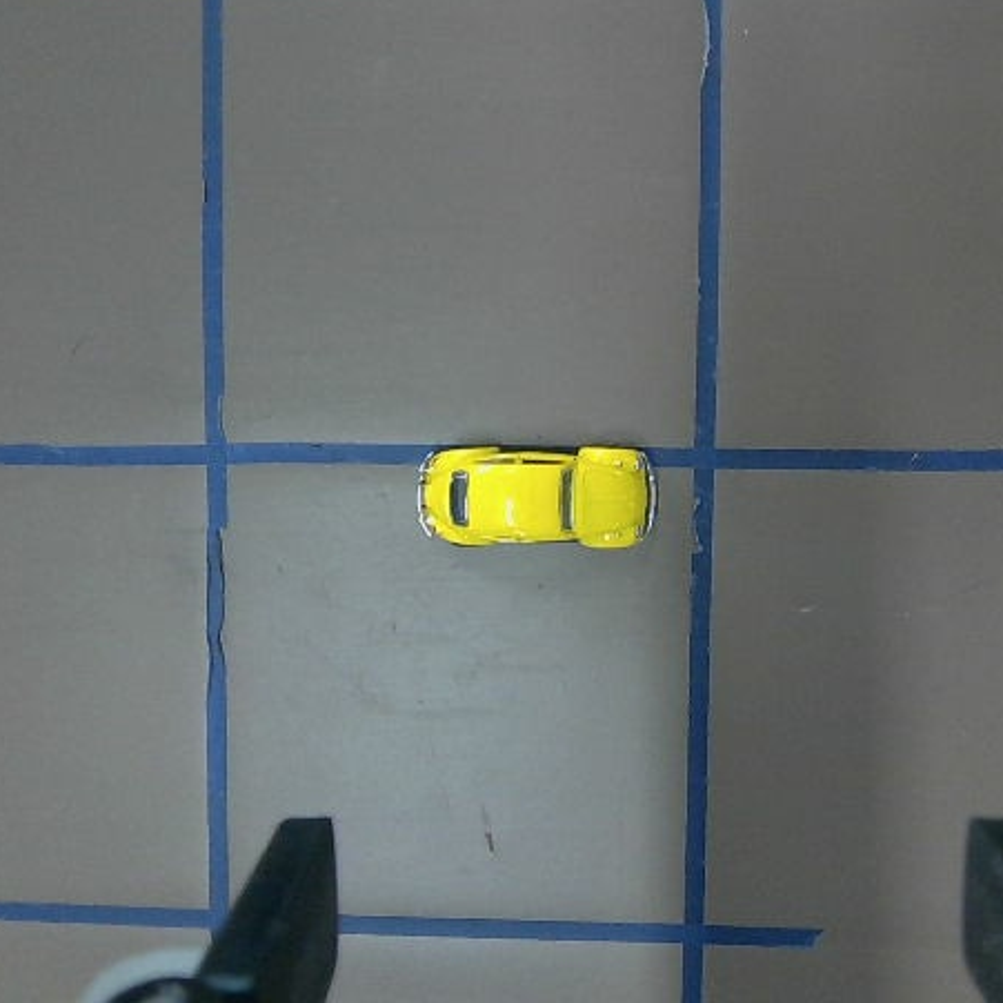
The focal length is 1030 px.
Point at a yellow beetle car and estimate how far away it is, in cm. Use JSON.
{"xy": [483, 497], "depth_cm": 47.0}
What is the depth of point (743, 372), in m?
0.499
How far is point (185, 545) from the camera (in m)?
0.516
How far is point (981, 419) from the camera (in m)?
0.496
